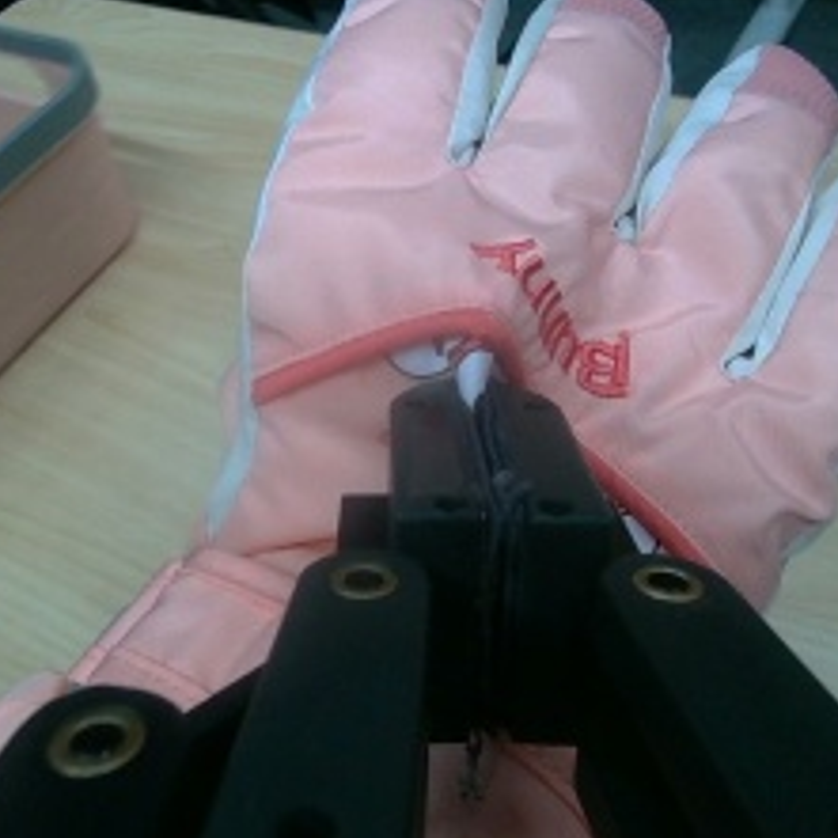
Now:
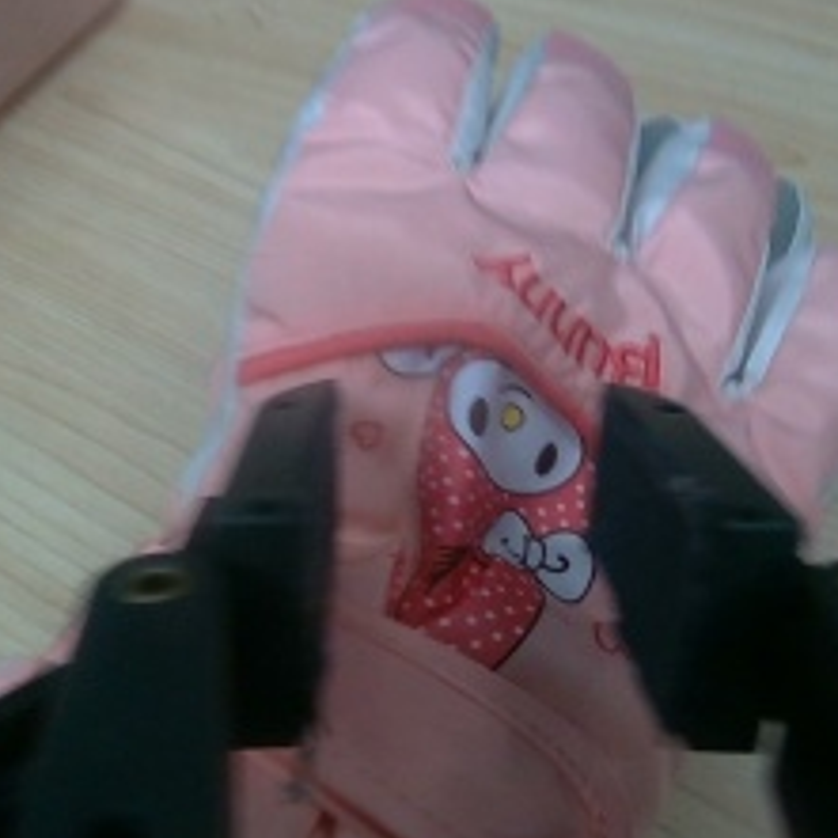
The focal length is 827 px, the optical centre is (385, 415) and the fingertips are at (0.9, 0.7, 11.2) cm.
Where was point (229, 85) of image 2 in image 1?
[214, 307]
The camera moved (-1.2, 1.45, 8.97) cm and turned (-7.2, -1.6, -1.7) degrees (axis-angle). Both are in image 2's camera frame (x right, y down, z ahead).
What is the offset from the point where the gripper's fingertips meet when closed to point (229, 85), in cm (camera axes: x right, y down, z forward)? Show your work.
Same point in image 1: (214, 307)
Lens distortion: small
Corrected for the turn = (214, 307) rotated by (7.2, 1.6, 1.7) degrees = (239, 195)
Shift in y = 195 - 85 = 110 px
Pixels from centre = 195 - 415 = -220 px
Depth = (focal length × move down - pixels from centre × move ahead) / shift = (827 × 1.45 - (-220) × 8.97) / 110 = (1199.15 - (-1973.4)) / 110 = 3172.55 / 110 = 28.8 cm
Right of the camera = (x - centre x) × depth / focal length = (229 - 385) × 28.8 / 827 = -5.4 cm
Down from the camera = (y - centre y) × depth / focal length = (85 - 415) × 28.8 / 827 = -11.5 cm
From the fingertips = (right, down, depth) - fingertips = (-5.4, -11.5, 28.8) - (0.9, 0.7, 11.2) = (-6.3, -12.2, 17.6) cm
Would closing now pinch that exact spot? no
